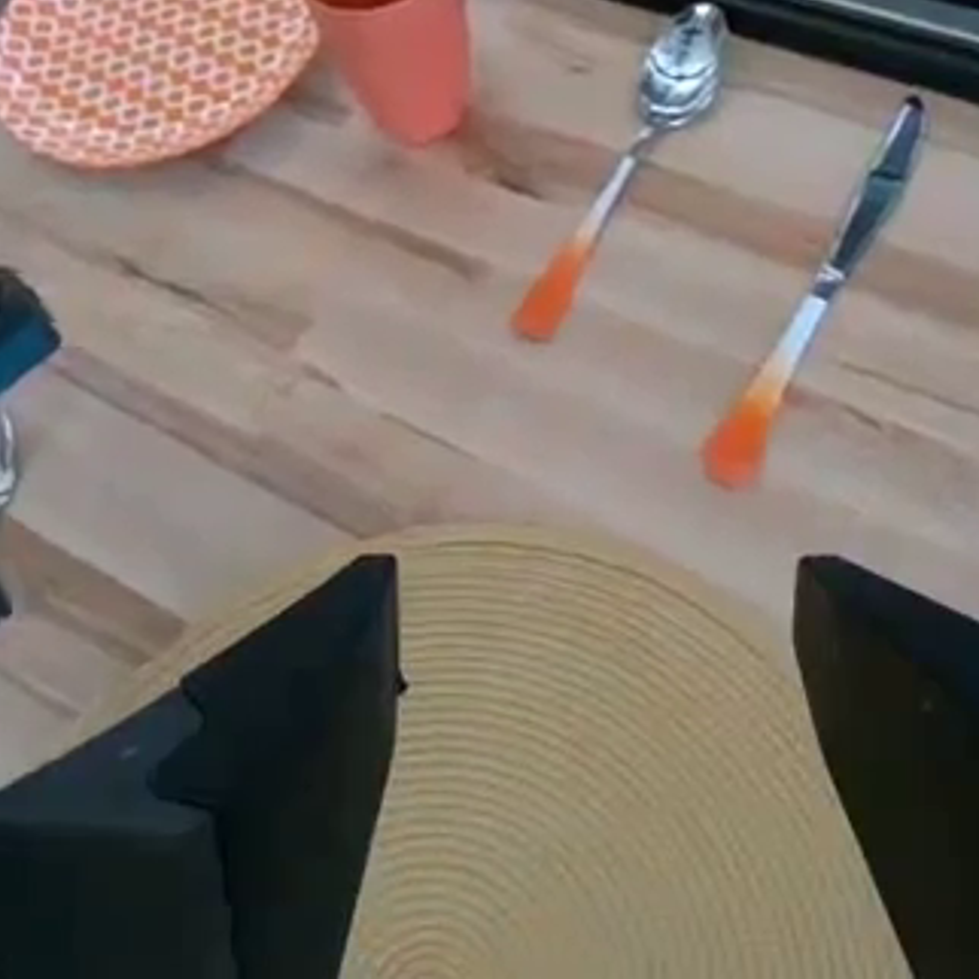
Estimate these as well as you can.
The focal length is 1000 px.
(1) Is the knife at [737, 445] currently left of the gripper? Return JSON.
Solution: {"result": false}
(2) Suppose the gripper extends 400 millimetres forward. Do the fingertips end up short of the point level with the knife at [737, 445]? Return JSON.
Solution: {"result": false}
